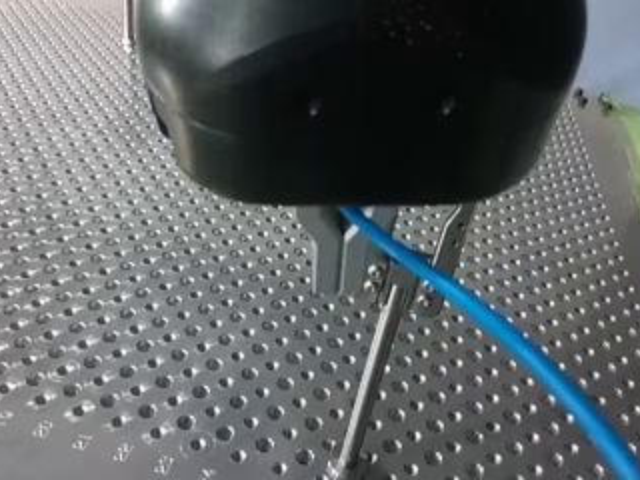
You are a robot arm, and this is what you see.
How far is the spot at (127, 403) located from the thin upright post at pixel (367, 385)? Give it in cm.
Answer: 12.6
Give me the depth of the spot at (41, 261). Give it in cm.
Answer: 37.2
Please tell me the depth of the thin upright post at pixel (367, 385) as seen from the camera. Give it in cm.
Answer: 24.8
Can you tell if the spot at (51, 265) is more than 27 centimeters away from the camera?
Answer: Yes
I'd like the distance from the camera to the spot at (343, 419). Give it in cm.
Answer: 30.8
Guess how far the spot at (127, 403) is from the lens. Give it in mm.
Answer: 295
